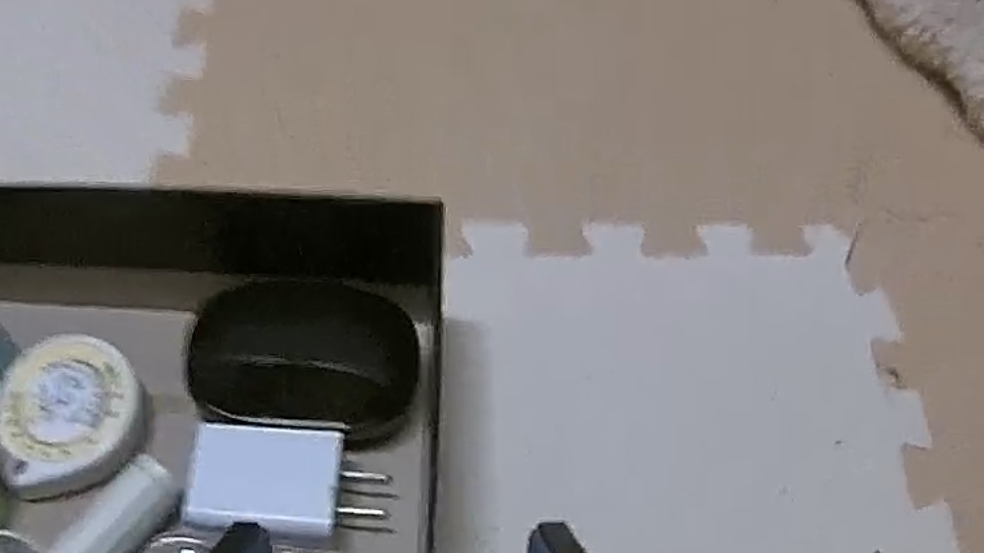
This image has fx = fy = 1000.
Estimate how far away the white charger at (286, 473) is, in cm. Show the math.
Real size ≈ 3.4 cm
Opposite edges: (284, 536), (289, 428)
Apparent size = √((289 - 284)² + (536 - 428)²) = 108 px
Distance = focal length × real size / apparent size = 1000 × 3.4 / 108 = 31.5 cm
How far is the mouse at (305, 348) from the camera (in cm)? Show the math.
Real size ≈ 5.1 cm
Opposite edges: (291, 424), (318, 280)
Apparent size = √((318 - 291)² + (424 - 280)²) = 147 px
Distance = focal length × real size / apparent size = 1000 × 5.1 / 147 = 34.7 cm
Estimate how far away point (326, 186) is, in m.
0.401
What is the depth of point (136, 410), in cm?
32.2
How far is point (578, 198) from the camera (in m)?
0.400
